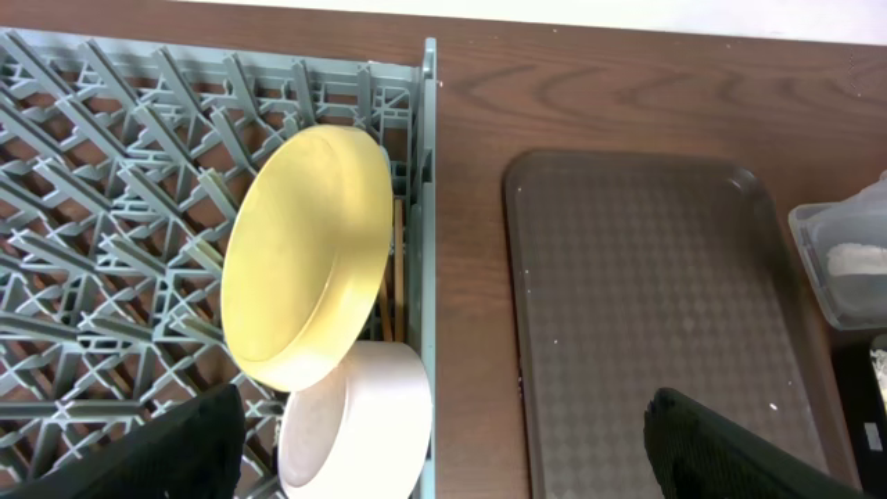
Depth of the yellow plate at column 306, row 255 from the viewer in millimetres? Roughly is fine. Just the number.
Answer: 267
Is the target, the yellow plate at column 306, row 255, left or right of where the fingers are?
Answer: left
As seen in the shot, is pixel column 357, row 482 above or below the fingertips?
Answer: below
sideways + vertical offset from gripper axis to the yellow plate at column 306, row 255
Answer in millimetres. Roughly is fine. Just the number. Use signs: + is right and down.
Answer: [-82, 48]
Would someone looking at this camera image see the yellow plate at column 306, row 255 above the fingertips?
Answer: yes
